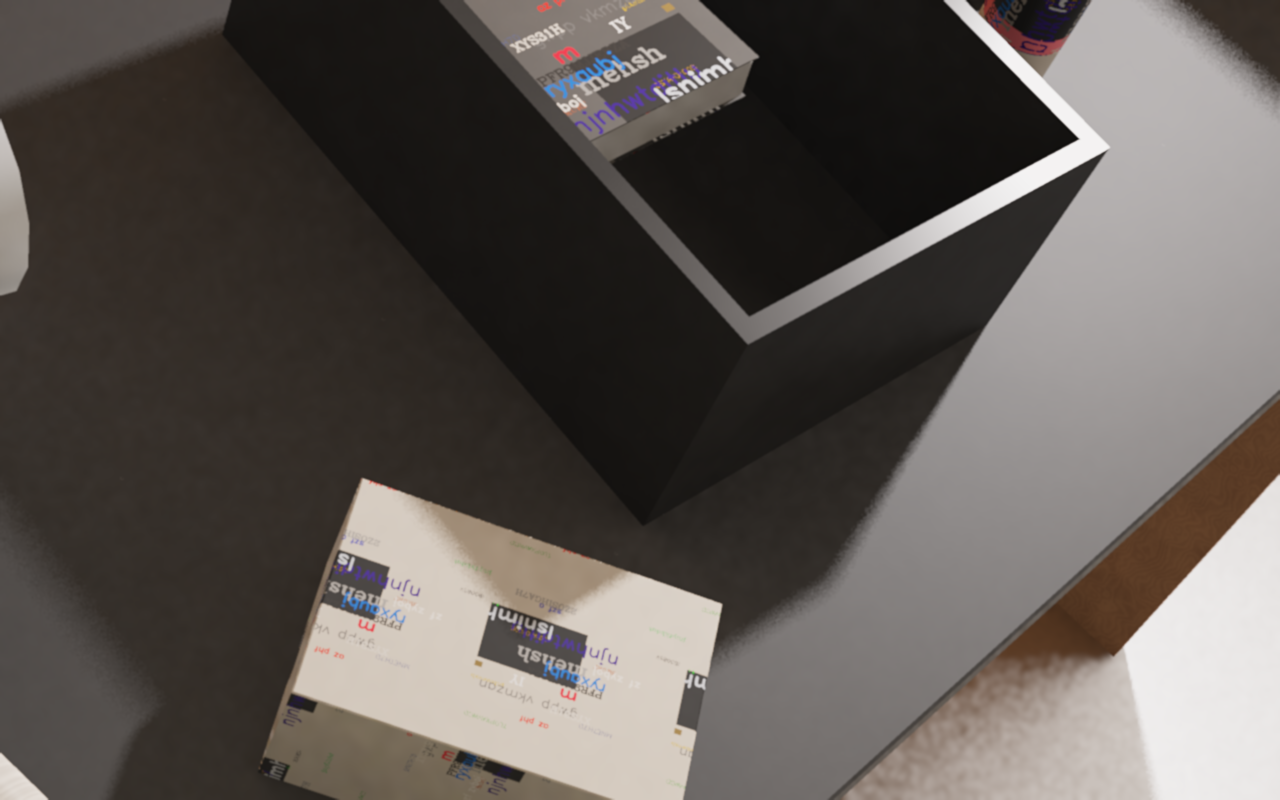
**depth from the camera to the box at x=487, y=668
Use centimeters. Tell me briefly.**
121 cm, roughly.

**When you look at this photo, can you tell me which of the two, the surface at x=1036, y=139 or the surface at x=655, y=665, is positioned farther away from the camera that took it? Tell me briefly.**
the surface at x=1036, y=139

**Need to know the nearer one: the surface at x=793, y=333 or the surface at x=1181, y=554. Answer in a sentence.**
The closer one is the surface at x=793, y=333.

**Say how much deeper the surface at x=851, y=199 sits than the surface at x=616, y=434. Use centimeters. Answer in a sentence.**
The surface at x=851, y=199 is farther by 21 cm.

